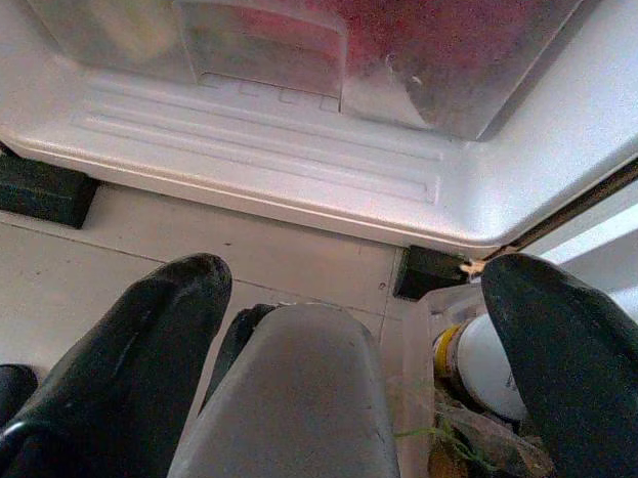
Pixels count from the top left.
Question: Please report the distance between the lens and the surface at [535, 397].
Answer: 3 inches

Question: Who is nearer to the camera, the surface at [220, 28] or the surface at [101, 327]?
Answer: the surface at [101, 327]

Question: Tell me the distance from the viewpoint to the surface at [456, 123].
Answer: 17 inches

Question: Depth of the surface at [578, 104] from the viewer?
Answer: 12 inches

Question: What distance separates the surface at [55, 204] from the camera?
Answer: 20 inches

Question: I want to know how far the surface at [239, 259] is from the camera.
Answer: 21 inches

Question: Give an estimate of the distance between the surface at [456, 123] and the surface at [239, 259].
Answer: 12 inches

